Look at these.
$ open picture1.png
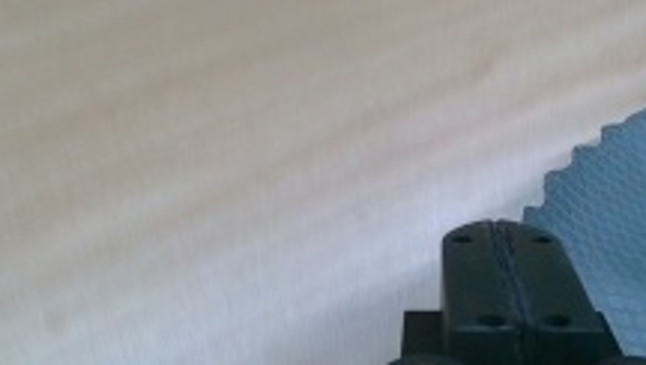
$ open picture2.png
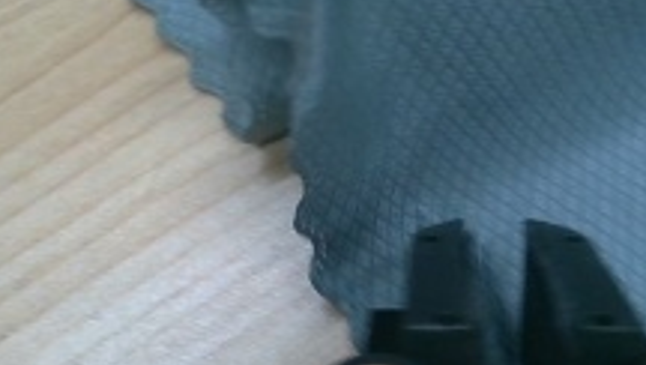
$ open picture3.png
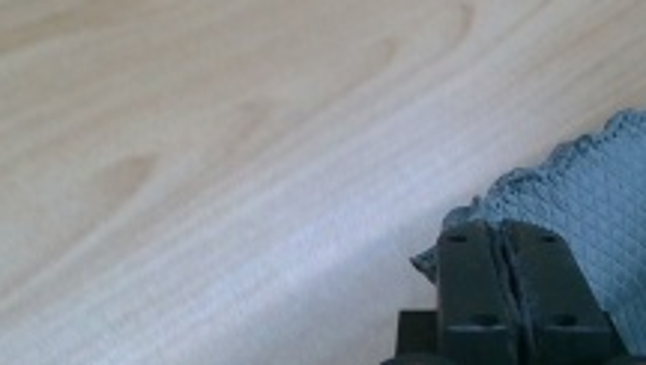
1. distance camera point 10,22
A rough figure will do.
In camera coordinates, point 10,22 has a depth of 209 millimeters.
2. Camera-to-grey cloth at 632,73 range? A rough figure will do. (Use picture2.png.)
The distance from the camera to the grey cloth at 632,73 is 104 millimeters.
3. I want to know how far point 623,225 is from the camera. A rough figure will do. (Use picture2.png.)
The z-distance from the camera to point 623,225 is 97 millimeters.
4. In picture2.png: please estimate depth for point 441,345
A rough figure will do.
Along the camera's viewing axis, point 441,345 is 72 millimeters out.
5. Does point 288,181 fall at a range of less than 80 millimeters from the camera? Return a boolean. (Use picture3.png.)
False
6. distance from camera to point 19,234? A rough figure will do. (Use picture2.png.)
From where the picture was taken, point 19,234 is about 130 millimeters away.
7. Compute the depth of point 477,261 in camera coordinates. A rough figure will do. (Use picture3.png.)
From the lens, point 477,261 is about 89 millimeters away.
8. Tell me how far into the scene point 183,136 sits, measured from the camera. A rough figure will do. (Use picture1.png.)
The camera sees point 183,136 at a depth of 164 millimeters.
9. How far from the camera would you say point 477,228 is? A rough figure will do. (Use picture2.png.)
Measured from the camera, point 477,228 is 102 millimeters away.
